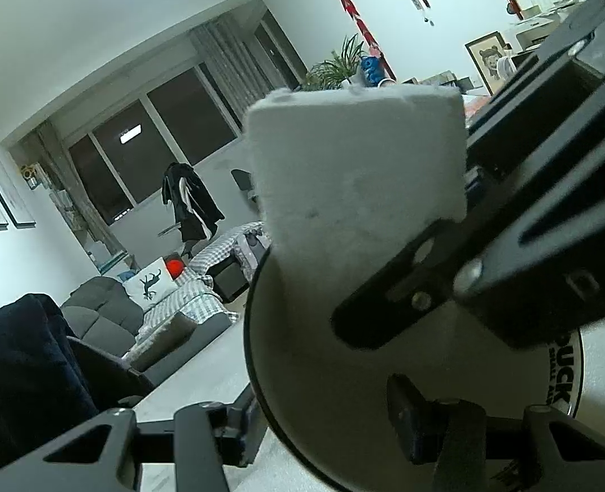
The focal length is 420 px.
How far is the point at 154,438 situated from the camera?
0.09 meters

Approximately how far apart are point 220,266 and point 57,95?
2.19m

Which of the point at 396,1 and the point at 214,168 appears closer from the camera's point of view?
the point at 396,1

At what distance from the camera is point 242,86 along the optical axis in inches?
186.37

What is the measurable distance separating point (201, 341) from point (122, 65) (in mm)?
3546

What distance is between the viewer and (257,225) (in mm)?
3171

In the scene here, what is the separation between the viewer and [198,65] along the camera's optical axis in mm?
4672

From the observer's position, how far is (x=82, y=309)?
2131 millimetres

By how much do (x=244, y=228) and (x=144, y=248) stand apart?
1.81 meters

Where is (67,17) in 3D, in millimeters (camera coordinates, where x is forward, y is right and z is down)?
(2752, -1996, -1971)

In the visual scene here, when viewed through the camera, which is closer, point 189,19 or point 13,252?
point 13,252

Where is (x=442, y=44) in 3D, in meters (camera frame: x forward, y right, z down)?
(2.572, 0.938, -1.423)

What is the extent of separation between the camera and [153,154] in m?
4.59

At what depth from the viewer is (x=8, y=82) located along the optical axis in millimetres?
2834

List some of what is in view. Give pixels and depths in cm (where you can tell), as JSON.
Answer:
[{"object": "sponge", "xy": [359, 178], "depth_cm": 10.9}, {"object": "bowl", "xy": [331, 404]}]

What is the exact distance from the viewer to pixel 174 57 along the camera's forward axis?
453.0 cm

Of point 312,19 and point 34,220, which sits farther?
point 312,19

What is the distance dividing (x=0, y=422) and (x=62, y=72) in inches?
135.24
